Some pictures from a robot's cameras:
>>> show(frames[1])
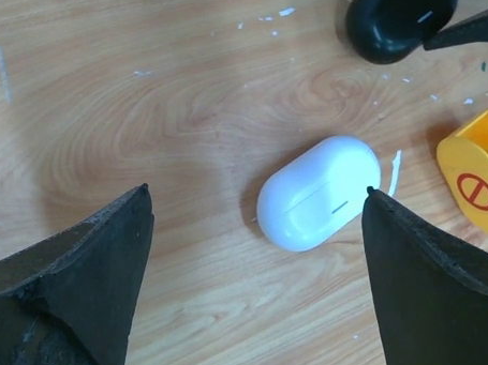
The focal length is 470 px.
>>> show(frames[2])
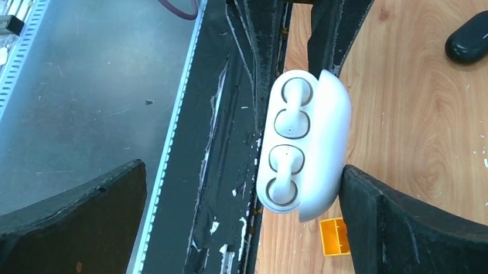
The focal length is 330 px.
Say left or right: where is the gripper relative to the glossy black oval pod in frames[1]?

left

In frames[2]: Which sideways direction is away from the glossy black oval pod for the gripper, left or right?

left

